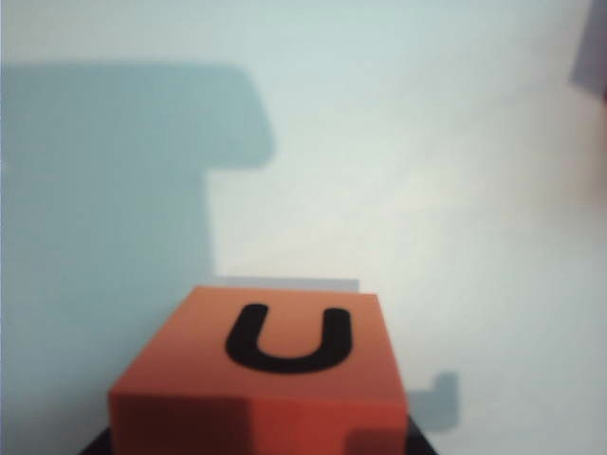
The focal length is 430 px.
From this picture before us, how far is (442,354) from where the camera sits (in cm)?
13.6

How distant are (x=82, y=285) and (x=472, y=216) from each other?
12.0 centimetres

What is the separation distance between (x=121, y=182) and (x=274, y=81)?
5.4 cm

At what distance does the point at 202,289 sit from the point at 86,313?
4.5cm

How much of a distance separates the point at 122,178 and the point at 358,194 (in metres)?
0.070

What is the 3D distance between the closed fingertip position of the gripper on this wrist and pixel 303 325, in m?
0.018

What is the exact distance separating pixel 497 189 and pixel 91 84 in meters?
0.123

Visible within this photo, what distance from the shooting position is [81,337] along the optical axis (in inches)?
5.24

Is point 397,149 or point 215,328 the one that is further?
point 397,149

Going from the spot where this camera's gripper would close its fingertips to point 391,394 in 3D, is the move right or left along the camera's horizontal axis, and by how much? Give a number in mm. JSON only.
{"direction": "right", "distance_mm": 23}

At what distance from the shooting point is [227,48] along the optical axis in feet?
0.407

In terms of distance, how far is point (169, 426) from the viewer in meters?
0.071

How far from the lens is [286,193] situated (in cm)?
12.9

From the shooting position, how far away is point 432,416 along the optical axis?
138mm

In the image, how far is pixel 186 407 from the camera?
0.230ft

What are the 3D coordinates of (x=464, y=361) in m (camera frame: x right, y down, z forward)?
(0.048, 0.042, 0.136)

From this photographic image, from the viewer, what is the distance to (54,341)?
0.133 m

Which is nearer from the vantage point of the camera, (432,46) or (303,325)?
(303,325)

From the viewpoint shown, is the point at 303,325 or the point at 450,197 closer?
the point at 303,325

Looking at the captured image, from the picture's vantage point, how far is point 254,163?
128 mm

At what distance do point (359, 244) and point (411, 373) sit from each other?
0.045 metres

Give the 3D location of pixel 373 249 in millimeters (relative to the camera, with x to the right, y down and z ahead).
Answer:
(19, 6, 132)

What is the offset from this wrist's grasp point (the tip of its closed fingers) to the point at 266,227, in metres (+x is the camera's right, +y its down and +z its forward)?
(-0.005, -0.038, 0.036)

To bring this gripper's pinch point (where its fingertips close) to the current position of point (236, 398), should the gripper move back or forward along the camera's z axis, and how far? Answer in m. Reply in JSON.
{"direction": "back", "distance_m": 0.025}

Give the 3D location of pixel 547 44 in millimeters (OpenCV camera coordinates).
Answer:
(68, -54, 125)
